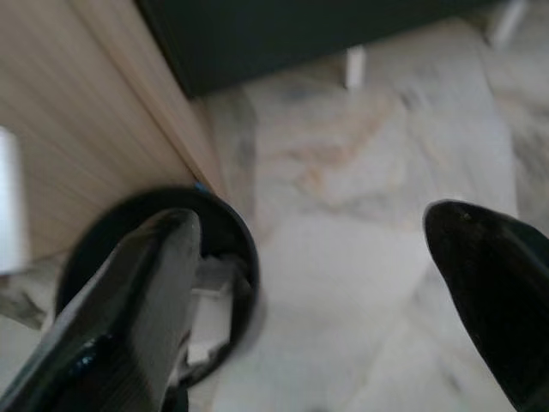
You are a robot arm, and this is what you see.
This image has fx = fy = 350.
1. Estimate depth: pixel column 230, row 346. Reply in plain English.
From the viewpoint of this photo, pixel column 230, row 346 is 49.0 cm away.
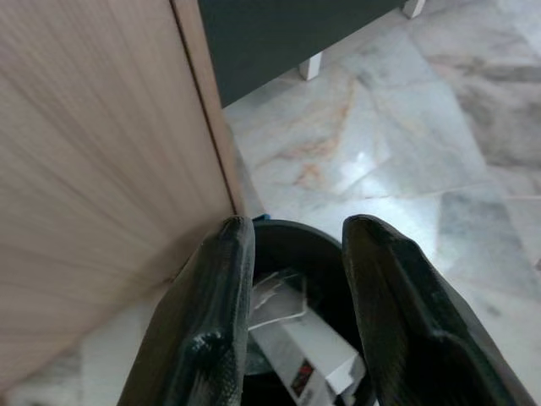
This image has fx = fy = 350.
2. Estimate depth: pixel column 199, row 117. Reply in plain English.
From the viewpoint of this photo, pixel column 199, row 117 is 33.0 cm away.
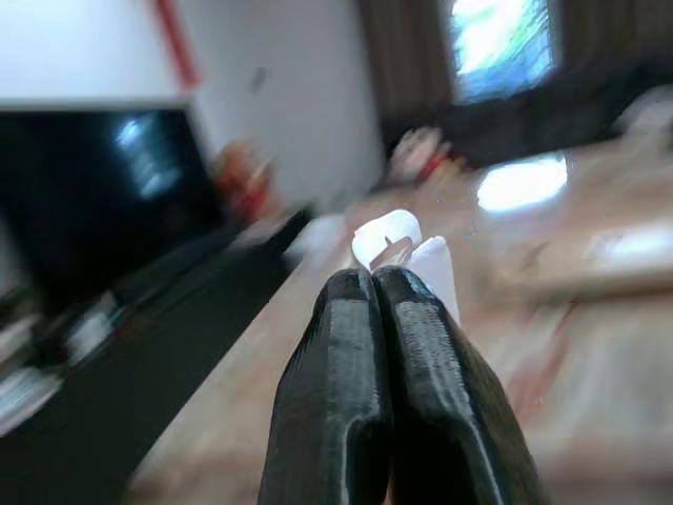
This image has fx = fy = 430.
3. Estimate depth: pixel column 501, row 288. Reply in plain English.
From the viewpoint of this photo, pixel column 501, row 288 is 43.0 cm away.
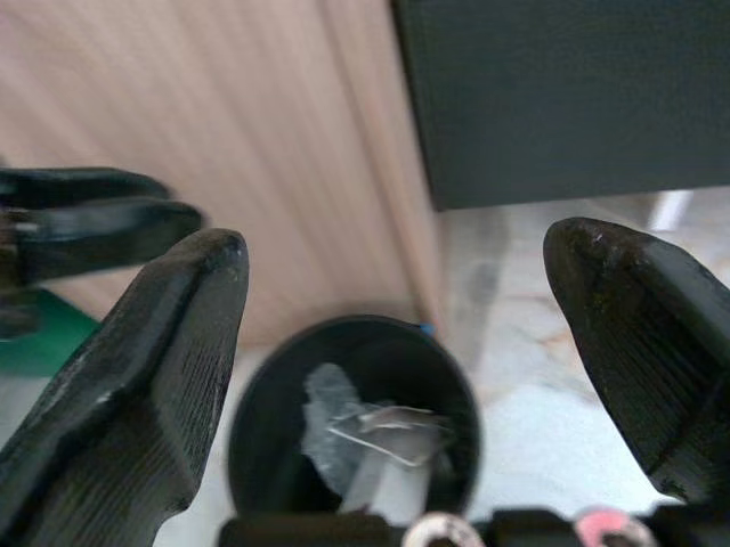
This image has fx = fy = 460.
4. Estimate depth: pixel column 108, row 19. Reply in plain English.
From the viewpoint of this photo, pixel column 108, row 19 is 32.0 cm away.
